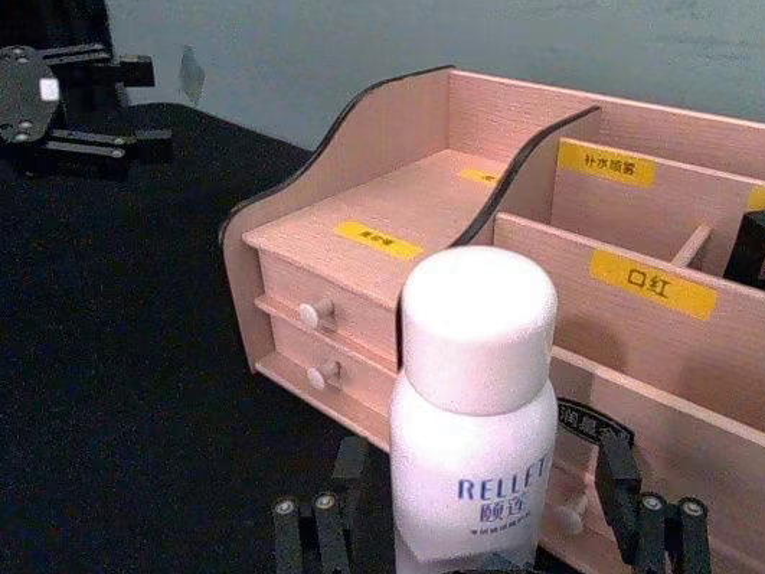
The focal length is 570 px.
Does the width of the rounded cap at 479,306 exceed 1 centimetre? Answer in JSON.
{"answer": true}

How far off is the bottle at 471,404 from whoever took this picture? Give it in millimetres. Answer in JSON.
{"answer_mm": 127}

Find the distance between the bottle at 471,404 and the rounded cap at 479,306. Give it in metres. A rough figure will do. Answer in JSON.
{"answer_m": 0.02}

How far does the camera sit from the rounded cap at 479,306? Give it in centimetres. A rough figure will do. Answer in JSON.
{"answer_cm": 12}

